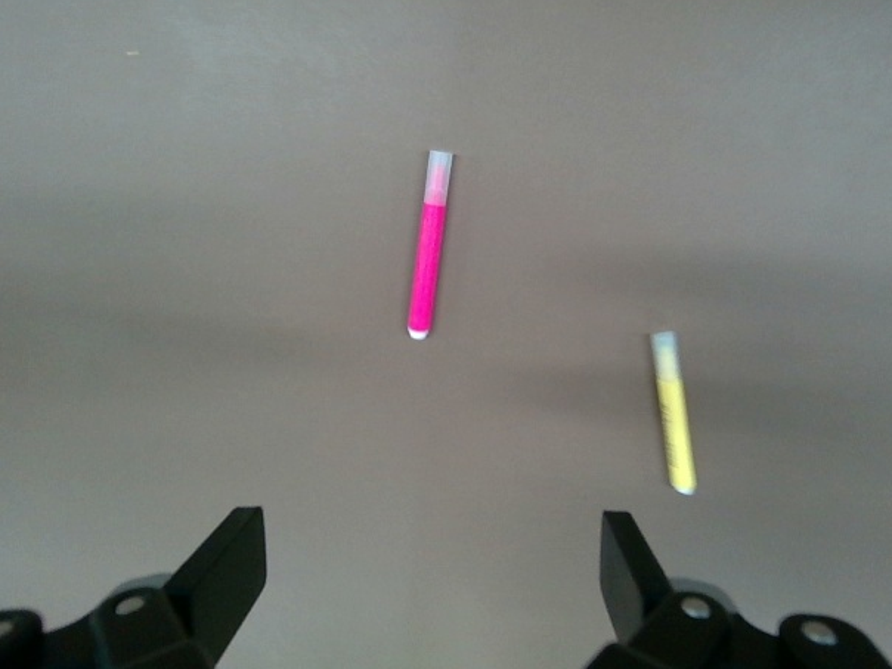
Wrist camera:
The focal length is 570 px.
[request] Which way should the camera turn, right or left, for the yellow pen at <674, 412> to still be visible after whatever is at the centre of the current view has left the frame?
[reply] right
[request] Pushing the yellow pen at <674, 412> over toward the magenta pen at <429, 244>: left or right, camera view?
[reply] left
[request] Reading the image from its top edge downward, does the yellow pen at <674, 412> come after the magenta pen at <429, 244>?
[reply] yes
